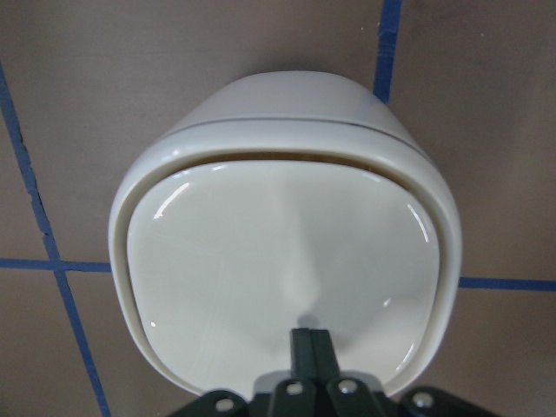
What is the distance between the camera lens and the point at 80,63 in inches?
9.69

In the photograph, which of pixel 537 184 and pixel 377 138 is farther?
pixel 537 184

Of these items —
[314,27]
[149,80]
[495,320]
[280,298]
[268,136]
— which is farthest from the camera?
[495,320]

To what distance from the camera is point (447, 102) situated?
24.1 cm

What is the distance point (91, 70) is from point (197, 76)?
0.067 metres

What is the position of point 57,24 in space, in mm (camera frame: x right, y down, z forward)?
(-133, -107, 236)

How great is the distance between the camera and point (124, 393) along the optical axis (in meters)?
0.398

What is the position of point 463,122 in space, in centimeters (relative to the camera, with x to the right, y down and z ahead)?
(11.1, -5.1, 24.6)

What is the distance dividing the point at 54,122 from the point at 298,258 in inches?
8.54

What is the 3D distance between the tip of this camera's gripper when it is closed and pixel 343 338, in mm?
17

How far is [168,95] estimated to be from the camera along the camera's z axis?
0.251 meters

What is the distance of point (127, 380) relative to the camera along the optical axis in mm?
388

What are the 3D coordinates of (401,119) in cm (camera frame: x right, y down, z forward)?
(7.3, -5.3, 24.8)

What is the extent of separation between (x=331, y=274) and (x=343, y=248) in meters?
0.012

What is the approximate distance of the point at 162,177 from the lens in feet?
0.426

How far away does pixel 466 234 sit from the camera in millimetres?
283

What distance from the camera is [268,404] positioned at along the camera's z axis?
0.373ft

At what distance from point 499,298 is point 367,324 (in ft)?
0.689

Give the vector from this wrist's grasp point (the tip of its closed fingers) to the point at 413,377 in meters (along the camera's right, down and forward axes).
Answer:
(0.042, 0.010, 0.005)

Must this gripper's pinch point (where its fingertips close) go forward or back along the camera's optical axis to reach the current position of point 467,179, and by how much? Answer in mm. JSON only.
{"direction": "forward", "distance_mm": 104}

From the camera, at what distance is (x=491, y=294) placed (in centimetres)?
30.7

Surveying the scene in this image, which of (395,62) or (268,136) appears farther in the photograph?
(395,62)

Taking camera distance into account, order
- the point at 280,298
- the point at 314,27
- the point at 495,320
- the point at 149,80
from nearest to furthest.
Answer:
the point at 280,298, the point at 314,27, the point at 149,80, the point at 495,320

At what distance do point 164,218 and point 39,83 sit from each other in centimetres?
18.7

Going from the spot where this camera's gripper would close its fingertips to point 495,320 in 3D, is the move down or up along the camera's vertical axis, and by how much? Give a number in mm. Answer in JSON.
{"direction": "down", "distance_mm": 31}

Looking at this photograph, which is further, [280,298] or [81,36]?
[81,36]

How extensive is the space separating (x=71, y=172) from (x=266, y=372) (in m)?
0.207
